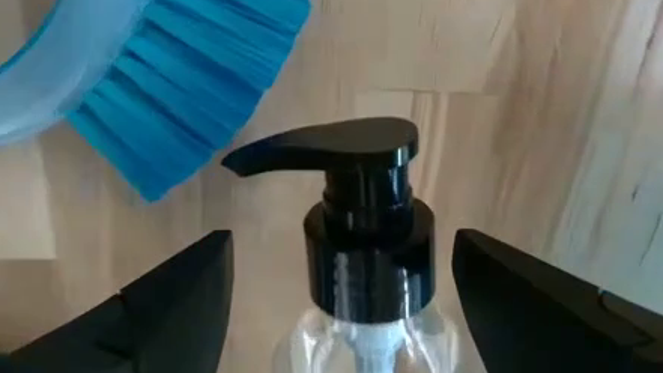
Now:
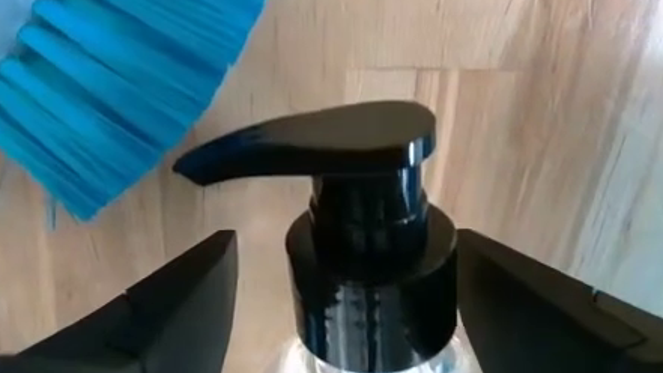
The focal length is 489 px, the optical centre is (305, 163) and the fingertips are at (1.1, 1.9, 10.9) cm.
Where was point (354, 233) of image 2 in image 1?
[356, 216]
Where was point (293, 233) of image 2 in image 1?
[310, 218]
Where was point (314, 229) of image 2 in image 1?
[326, 213]
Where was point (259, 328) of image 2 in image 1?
[277, 301]
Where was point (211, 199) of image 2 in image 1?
[241, 194]
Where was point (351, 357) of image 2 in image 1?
[352, 310]
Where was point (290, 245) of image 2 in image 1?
[307, 227]
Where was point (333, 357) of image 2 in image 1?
[338, 311]
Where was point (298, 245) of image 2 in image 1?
[313, 227]
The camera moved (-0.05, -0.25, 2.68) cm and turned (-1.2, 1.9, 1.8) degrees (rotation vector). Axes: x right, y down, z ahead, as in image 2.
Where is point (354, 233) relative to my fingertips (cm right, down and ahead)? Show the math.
In image 1: (356, 216)
Lens distortion: small
Without the rotation = (356, 216) rotated by (1.2, -1.9, -1.8) degrees = (341, 204)
Parallax in y = 204 - 233 = -29 px
Pixels from centre = 204 - 163 = 41 px
Depth = (focal length × move down - pixels from centre × move ahead) / parallax = (489 × (-0.25) - 41 × 2.68) / (-29) = (-122.25 - 109.88) / (-29) = -232.13 / (-29) = 8.0 cm
Right of the camera = (x - centre x) × depth / focal length = (354 - 305) × 8.0 / 489 = 0.8 cm
Down from the camera = (y - centre y) × depth / focal length = (233 - 163) × 8.0 / 489 = 1.1 cm
Offset = (right, down, depth) - fingertips = (0.8, 1.1, 8.0) - (1.1, 1.9, 10.9) = (-0.3, -0.8, -2.9) cm
Would closing now pinch that exact spot? maybe
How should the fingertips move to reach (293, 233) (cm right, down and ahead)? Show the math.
In image 1: (310, 218)
Lens distortion: small
Without the rotation = (310, 218) rotated by (1.2, -1.9, -1.8) degrees = (295, 208)
Parallax in y = 208 - 233 = -25 px
Pixels from centre = 208 - 163 = 45 px
Depth = (focal length × move down - pixels from centre × move ahead) / parallax = (489 × (-0.25) - 45 × 2.68) / (-25) = (-122.25 - 120.6) / (-25) = -242.85 / (-25) = 9.7 cm
Right of the camera = (x - centre x) × depth / focal length = (293 - 305) × 9.7 / 489 = -0.2 cm
Down from the camera = (y - centre y) × depth / focal length = (233 - 163) × 9.7 / 489 = 1.4 cm
Offset = (right, down, depth) - fingertips = (-0.2, 1.4, 9.7) - (1.1, 1.9, 10.9) = (-1.3, -0.5, -1.2) cm
Would closing now pinch that exact spot? yes
